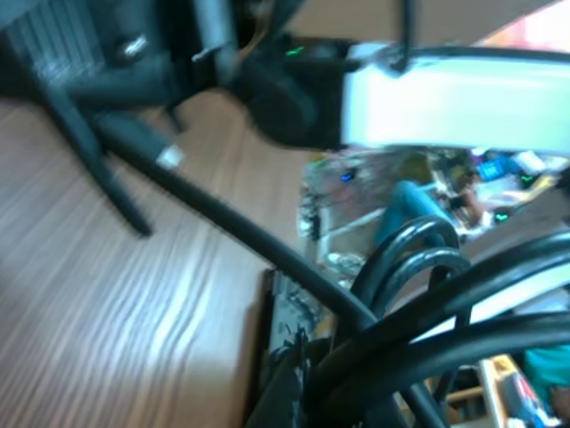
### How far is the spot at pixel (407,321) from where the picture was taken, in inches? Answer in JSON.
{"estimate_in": 3.4}

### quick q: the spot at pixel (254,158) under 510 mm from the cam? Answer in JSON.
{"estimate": false}

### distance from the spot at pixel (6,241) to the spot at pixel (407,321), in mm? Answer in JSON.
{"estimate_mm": 326}

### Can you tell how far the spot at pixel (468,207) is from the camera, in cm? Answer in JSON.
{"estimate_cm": 204.7}

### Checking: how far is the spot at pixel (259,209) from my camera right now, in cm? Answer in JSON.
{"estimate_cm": 62.6}

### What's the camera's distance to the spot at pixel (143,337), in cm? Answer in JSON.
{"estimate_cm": 38.8}

